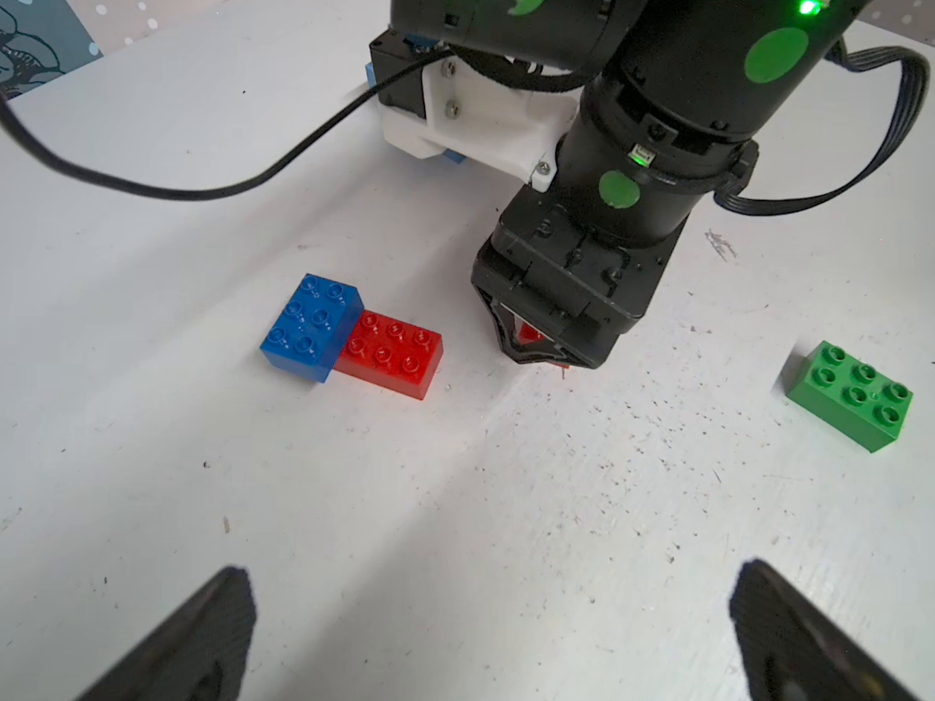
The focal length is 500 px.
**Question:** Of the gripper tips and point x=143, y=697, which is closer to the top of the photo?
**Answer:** The gripper tips.

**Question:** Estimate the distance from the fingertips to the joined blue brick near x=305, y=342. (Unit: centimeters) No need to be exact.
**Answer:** 19 centimeters.

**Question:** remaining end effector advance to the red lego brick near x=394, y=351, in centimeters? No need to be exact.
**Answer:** 17 centimeters.

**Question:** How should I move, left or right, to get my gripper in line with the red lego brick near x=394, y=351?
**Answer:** Left.

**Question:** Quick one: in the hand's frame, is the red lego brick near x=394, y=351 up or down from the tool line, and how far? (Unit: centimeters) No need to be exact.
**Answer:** Down by 6 centimeters.

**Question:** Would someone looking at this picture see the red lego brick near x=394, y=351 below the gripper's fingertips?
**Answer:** No.

